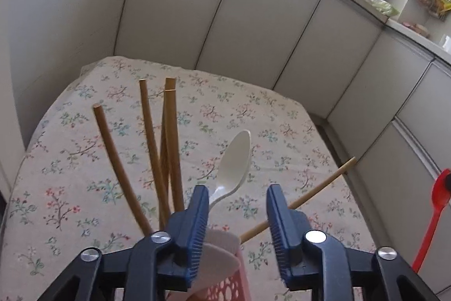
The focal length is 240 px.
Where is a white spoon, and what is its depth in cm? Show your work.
Pixel: (233, 164)
Endpoints: (219, 163), (245, 178)
Apparent span = sqrt((245 - 219)^2 + (178 - 163)^2) = 30 px
Physical span: about 2.4 cm
Depth = focal length * physical span / apparent span = 240 * 2.4 / 30 = 19.2 cm
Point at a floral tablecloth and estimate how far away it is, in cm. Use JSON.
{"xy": [81, 168], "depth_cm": 28.6}
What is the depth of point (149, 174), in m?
0.340
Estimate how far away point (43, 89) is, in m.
0.440
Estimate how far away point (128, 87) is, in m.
0.472
